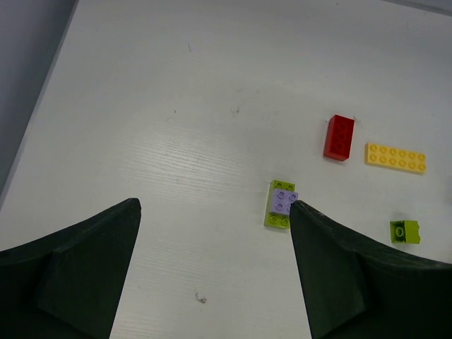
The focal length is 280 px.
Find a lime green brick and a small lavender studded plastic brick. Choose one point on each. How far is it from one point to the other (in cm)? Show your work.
Lime green brick: at (404, 229), depth: about 38.5 cm
Small lavender studded plastic brick: at (283, 198), depth: about 36.3 cm
Offset across the image: about 18.2 cm
Depth offset = 38.5 - 36.3 = 2.2 cm
Total distance = sqrt(offset across the image^2 + depth offset^2) = sqrt(18.2^2 + 2.2^2) = 18.3 cm
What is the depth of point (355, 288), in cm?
7.5
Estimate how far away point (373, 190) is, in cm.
41.6
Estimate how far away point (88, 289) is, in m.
0.094
